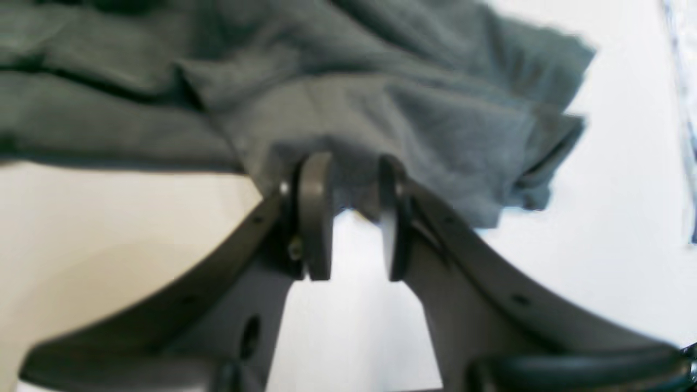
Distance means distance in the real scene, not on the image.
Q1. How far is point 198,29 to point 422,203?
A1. 147 millimetres

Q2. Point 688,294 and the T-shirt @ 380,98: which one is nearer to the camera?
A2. The T-shirt @ 380,98

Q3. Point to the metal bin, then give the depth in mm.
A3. Metal bin not visible

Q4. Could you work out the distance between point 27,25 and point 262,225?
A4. 153 millimetres

